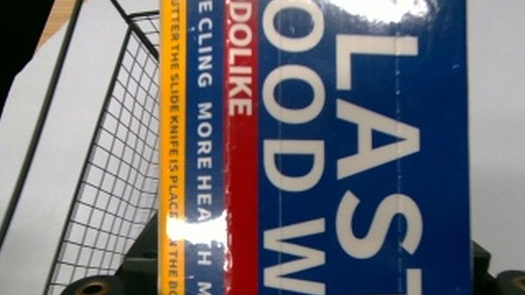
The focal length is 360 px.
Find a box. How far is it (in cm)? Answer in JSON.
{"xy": [315, 249], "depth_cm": 5.6}
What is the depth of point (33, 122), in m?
0.368
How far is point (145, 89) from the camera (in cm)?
33.4
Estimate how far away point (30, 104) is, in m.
0.378
